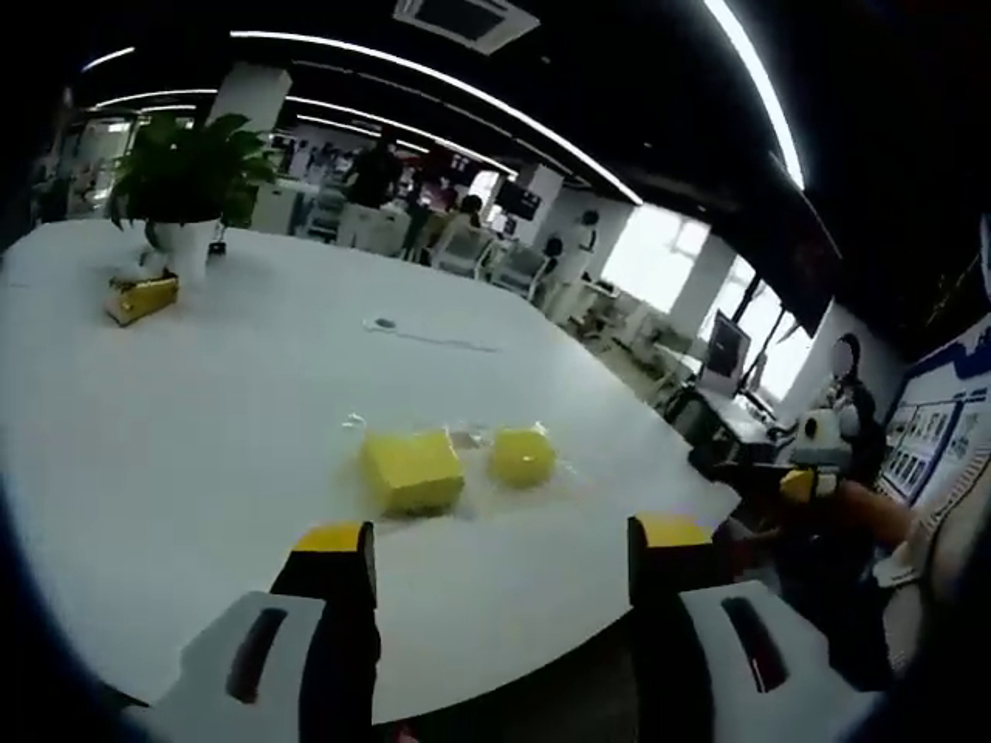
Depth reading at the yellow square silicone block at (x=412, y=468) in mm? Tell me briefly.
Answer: It's about 285 mm away.
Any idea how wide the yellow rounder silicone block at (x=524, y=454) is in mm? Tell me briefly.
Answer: My estimate is 82 mm.
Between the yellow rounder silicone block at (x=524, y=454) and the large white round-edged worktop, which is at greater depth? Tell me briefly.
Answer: It would be the yellow rounder silicone block.
